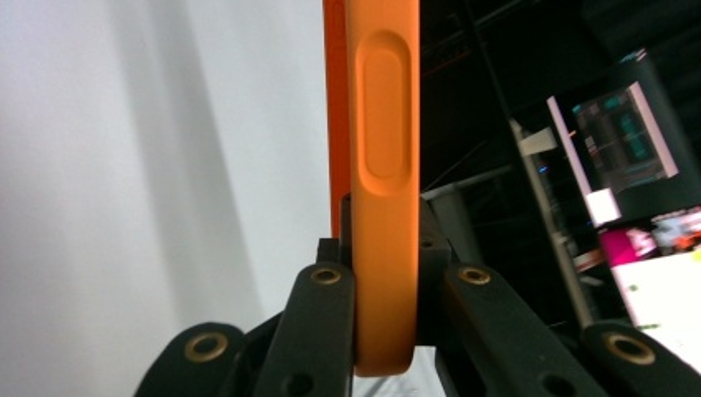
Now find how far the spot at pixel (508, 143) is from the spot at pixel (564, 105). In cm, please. 61.8 cm
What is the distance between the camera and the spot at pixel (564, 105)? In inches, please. 57.3 in
